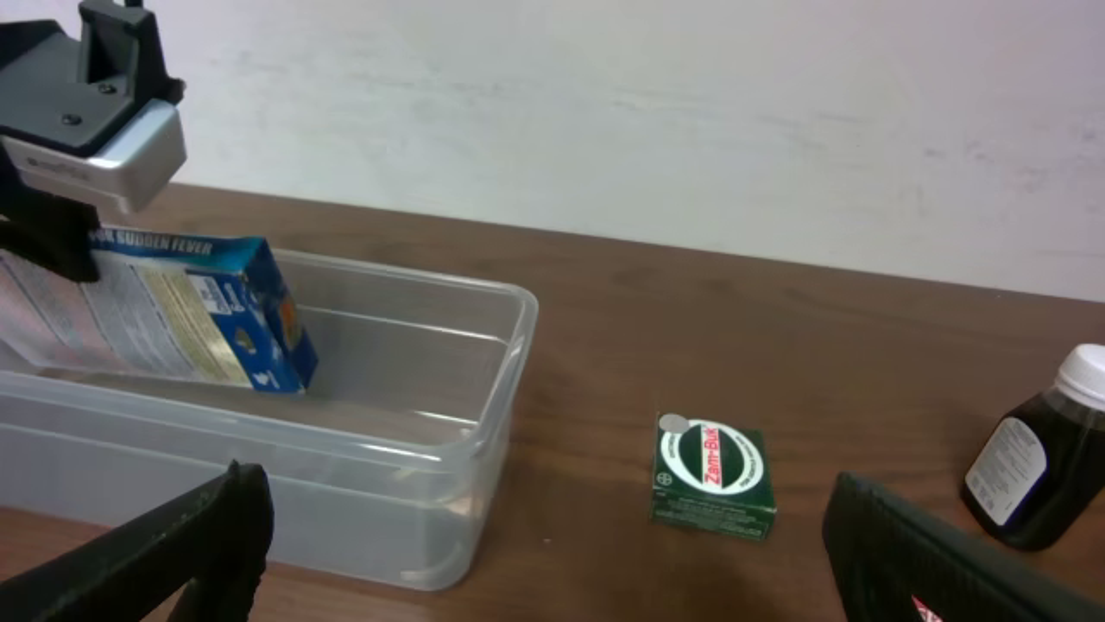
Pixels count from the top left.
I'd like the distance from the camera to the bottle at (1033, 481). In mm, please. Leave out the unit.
284
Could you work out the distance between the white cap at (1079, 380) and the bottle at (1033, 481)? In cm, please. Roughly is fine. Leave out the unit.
6
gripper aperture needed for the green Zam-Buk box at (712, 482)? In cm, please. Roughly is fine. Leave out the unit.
6
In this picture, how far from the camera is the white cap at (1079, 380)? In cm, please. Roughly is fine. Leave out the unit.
27
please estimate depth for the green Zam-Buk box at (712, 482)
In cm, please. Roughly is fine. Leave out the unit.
29
